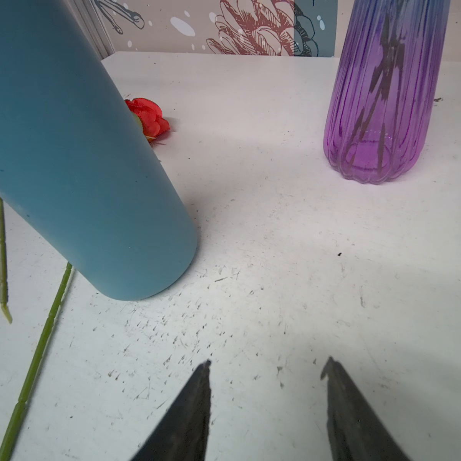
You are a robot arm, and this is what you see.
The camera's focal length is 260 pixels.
- To push the matte blue vase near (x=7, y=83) aside, should the gripper travel along the left or right part of the frame?
- Left.
- Is `depth(the matte blue vase) - depth(the red flower near (x=146, y=111))` negative or positive?
- Negative.
